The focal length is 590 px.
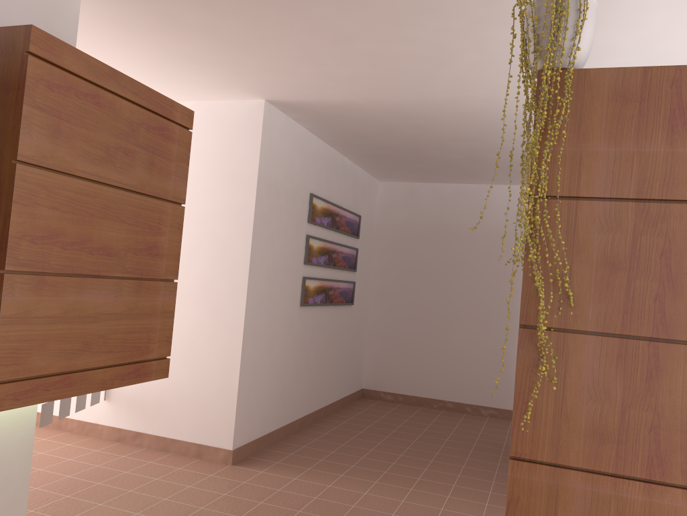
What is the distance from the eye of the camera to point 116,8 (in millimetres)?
2846

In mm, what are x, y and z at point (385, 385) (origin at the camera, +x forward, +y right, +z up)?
(6761, 476, -1445)

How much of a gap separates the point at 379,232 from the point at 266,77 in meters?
3.47

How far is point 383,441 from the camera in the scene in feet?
16.3

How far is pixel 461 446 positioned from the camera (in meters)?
5.02

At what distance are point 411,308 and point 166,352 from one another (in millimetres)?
4392

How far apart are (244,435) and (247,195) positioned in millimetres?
1672

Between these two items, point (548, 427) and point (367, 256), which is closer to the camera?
point (548, 427)

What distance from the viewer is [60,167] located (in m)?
1.99

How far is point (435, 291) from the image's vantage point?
21.8ft

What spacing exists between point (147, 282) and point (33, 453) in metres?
2.23

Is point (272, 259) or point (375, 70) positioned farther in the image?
point (272, 259)

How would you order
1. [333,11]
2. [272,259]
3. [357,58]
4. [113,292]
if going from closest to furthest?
[113,292] < [333,11] < [357,58] < [272,259]

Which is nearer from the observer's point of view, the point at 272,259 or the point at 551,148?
the point at 551,148

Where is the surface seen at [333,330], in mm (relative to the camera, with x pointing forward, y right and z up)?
(5773, -94, -700)

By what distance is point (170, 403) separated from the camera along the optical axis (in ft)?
13.8

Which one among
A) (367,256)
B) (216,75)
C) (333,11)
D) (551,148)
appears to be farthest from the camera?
(367,256)

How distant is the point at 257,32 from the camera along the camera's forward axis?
299cm

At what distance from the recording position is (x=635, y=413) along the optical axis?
5.60 feet

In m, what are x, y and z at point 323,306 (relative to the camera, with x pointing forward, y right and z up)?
(5.47, -0.18, -0.44)

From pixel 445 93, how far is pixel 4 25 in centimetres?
239

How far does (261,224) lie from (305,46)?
143 cm

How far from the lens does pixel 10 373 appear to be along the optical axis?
1.86 meters
